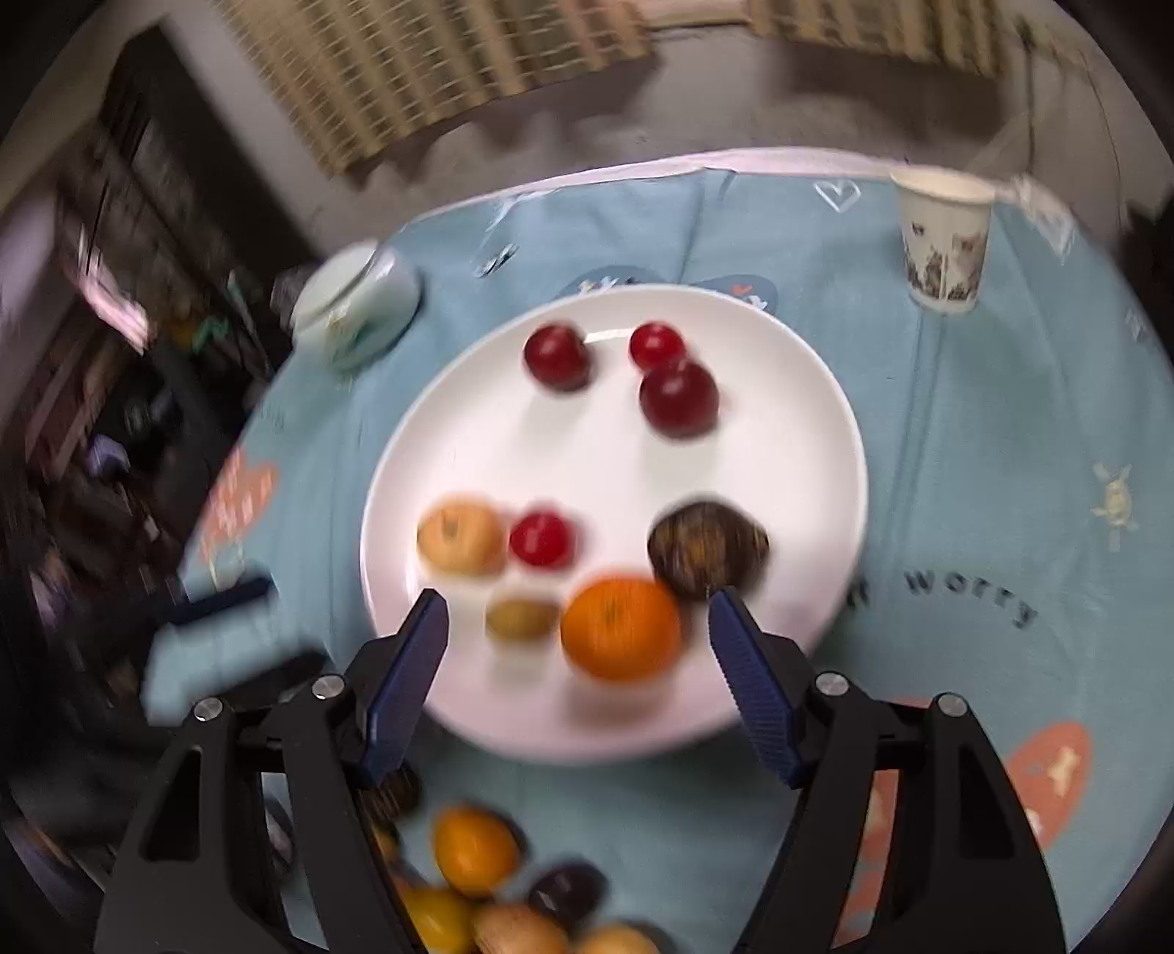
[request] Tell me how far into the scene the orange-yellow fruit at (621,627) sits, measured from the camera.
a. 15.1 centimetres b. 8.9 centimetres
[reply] a
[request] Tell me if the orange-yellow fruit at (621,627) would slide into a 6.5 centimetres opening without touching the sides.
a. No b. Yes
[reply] b
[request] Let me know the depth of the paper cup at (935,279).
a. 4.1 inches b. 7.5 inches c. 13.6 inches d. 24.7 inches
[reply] b
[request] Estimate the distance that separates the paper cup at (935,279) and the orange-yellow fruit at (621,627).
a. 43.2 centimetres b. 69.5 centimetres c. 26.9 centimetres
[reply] c
